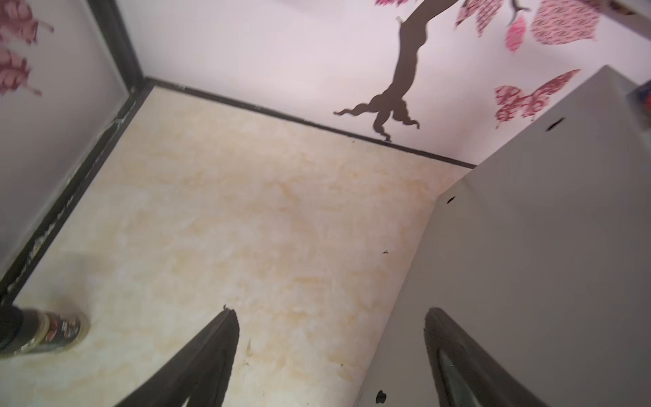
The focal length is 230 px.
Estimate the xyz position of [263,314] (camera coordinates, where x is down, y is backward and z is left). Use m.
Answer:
(0.175, -0.353, 0.102)

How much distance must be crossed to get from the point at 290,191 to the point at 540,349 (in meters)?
0.404

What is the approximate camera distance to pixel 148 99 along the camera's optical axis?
0.477 m

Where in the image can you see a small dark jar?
[46,331]

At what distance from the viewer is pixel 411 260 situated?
482 mm

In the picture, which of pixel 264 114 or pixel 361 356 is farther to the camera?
pixel 264 114

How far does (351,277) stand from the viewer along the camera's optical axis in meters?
0.424

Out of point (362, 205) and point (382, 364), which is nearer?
point (382, 364)

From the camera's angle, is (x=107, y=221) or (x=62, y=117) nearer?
(x=107, y=221)

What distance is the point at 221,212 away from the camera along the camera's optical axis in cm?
41.0

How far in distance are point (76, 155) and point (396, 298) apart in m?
0.639

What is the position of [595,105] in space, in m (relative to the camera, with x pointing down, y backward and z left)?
(-0.103, -0.286, -0.336)

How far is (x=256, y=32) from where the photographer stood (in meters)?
0.458

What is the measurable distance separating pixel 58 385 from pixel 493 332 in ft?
1.548

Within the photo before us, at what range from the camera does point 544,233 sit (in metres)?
0.234

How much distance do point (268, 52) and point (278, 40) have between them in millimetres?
33

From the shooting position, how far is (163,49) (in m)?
0.477

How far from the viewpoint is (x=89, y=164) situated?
1.356ft
